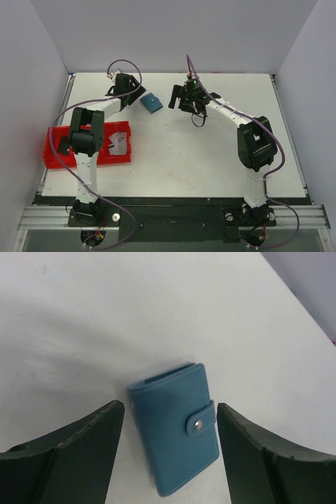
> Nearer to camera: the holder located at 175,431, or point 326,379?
the holder located at 175,431
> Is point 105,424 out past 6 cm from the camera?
yes
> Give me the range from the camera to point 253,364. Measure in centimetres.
28.0 cm
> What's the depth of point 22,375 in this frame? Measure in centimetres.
14.6 cm
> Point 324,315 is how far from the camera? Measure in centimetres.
36.2 cm
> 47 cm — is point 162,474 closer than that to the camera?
yes
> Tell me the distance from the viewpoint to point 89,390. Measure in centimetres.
17.0 cm
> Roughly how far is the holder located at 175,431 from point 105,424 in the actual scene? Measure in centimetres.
9.0 cm
